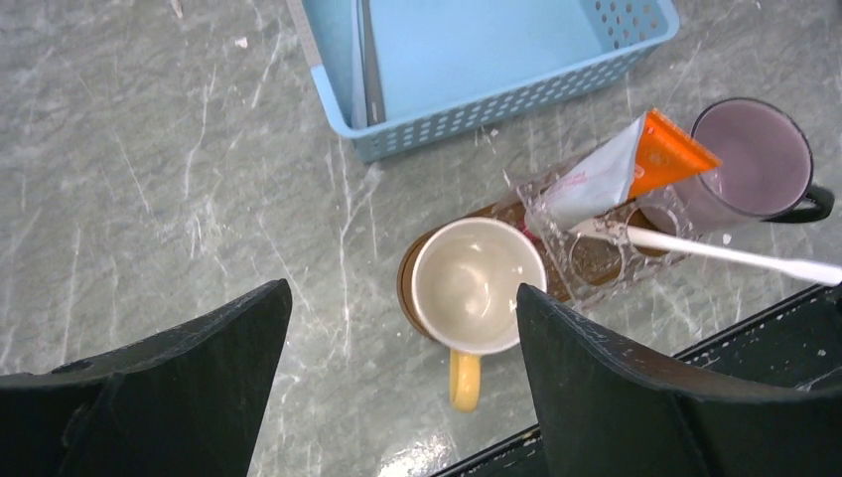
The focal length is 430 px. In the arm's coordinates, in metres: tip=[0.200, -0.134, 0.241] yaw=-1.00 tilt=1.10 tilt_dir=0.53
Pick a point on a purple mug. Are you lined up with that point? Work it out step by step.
Purple mug: at (759, 188)
Spot straight below the gripper: (392, 315)
Offset right in the image ≈ 0.284 m
Offset up in the image ≈ 0.098 m
Image right, in the arm's axes = (cos(yaw), sin(yaw)) = (cos(-1.00), sin(-1.00)) = (0.540, -0.841)
Image up, in the arm's axes = (-sin(yaw), cos(yaw)) = (0.841, 0.540)
Move = offset right * image right + offset up * image up = 0.284 * (0.540, -0.841) + 0.098 * (0.841, 0.540) = (0.236, -0.186) m
Goal = tip + move = (0.200, -0.134) + (0.236, -0.186) = (0.436, -0.320) m
Length of the move = sqrt(0.236^2 + (-0.186)^2) = 0.300 m
Lined up (within 0.02 m)? 0.300 >= 0.02, so no
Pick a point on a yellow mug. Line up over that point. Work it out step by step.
Yellow mug: at (478, 260)
Spot straight below the gripper: (392, 315)
Offset right in the image ≈ 0.062 m
Offset up in the image ≈ 0.039 m
Image right, in the arm's axes = (cos(yaw), sin(yaw)) = (cos(-1.00), sin(-1.00)) = (0.540, -0.841)
Image up, in the arm's axes = (-sin(yaw), cos(yaw)) = (0.841, 0.540)
Move = offset right * image right + offset up * image up = 0.062 * (0.540, -0.841) + 0.039 * (0.841, 0.540) = (0.066, -0.031) m
Goal = tip + move = (0.200, -0.134) + (0.066, -0.031) = (0.266, -0.165) m
Length of the move = sqrt(0.066^2 + (-0.031)^2) = 0.073 m
Lined up already (within 0.02 m)? 0.073 >= 0.02, so no
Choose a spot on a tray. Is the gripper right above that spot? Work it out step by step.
Tray: at (484, 60)
Spot straight below the gripper: (392, 315)
Offset right in the image ≈ 0.085 m
Offset up in the image ≈ 0.249 m
Image right, in the arm's axes = (cos(yaw), sin(yaw)) = (cos(-1.00), sin(-1.00)) = (0.540, -0.841)
Image up, in the arm's axes = (-sin(yaw), cos(yaw)) = (0.841, 0.540)
Move = offset right * image right + offset up * image up = 0.085 * (0.540, -0.841) + 0.249 * (0.841, 0.540) = (0.255, 0.063) m
Goal = tip + move = (0.200, -0.134) + (0.255, 0.063) = (0.455, -0.071) m
Length of the move = sqrt(0.255^2 + 0.063^2) = 0.263 m
Lined up (within 0.02 m)? 0.263 >= 0.02, so no
